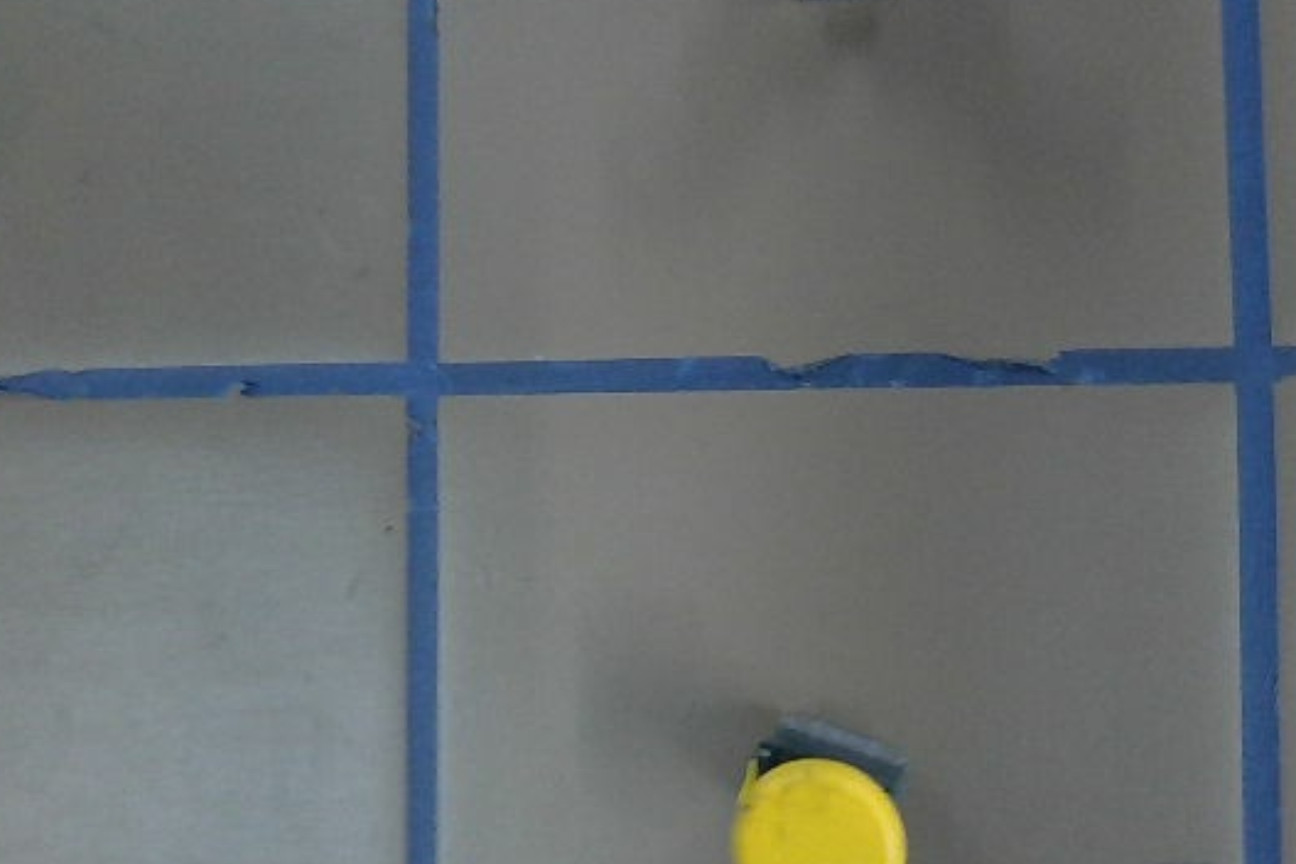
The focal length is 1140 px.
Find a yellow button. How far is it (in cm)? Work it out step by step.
Location: (818, 830)
Endpoints: (732, 846), (904, 846)
Span in the image = 904 − 732 = 172 px
True span ≈ 4.1 cm
Distance from the camera = focal length × true span / span in the image = 1140 × 4.1 / 172 = 27.2 cm
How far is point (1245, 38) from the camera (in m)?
0.311
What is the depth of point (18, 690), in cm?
36.3
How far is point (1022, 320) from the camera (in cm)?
31.9
